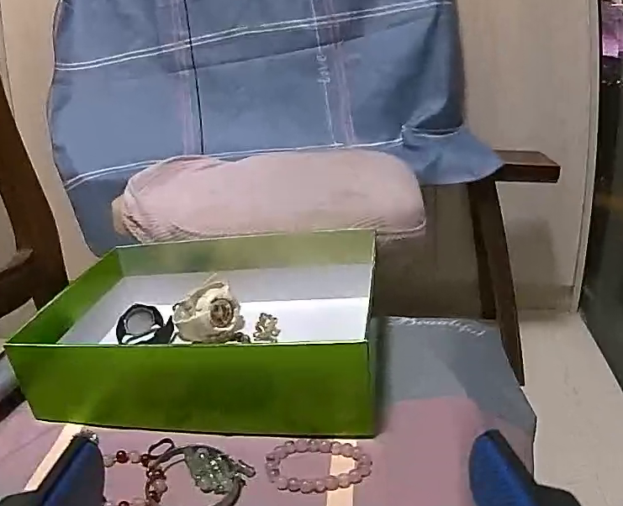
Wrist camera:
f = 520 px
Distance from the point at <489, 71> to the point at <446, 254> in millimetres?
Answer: 465 mm
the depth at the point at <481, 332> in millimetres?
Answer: 447 mm
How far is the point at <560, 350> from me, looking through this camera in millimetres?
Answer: 1118 mm
